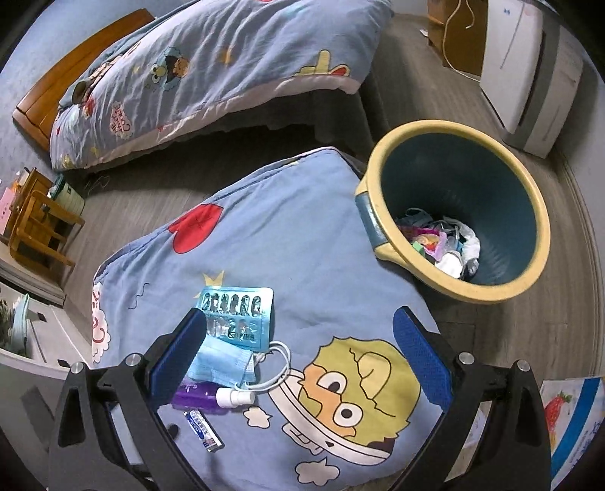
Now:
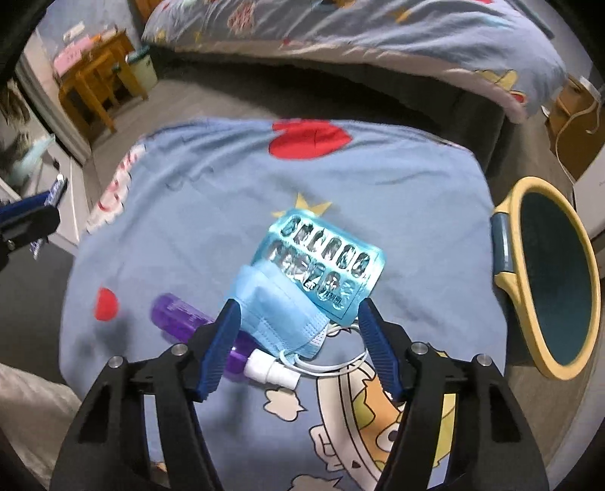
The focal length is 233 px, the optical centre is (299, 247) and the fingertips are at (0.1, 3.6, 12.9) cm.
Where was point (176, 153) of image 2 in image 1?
[122, 280]
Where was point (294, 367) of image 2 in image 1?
[248, 390]
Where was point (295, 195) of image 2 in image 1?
[202, 276]
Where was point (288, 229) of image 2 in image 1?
[205, 304]
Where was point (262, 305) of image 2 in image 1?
[206, 361]
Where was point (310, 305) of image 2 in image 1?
[235, 348]
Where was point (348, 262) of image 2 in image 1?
[247, 308]
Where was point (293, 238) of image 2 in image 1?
[210, 309]
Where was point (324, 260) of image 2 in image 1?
[232, 315]
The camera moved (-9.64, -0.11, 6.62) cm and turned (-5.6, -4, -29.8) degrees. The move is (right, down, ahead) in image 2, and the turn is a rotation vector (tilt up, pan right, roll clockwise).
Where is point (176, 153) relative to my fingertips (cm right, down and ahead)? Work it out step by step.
In image 1: (122, 280)
Lens distortion: too large to triangulate
Depth ~ 25.3 cm
Right of the camera ~ -15.8 cm
Down from the camera ~ -12.1 cm
Offset = (right, down, depth) - fingertips = (-15.8, -12.1, 25.3) - (0.1, 3.6, 12.9) = (-15.9, -15.7, 12.4) cm
Between the fingers? no
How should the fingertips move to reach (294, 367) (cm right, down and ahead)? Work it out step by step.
In image 1: (248, 390)
Lens distortion: too large to triangulate
Depth ~ 14.9 cm
Right of the camera ~ -0.4 cm
Down from the camera ~ 8.5 cm
Offset = (right, down, depth) - fingertips = (-0.4, 8.5, 14.9) - (0.1, 3.6, 12.9) = (-0.5, 4.9, 2.0) cm
Between the fingers? no
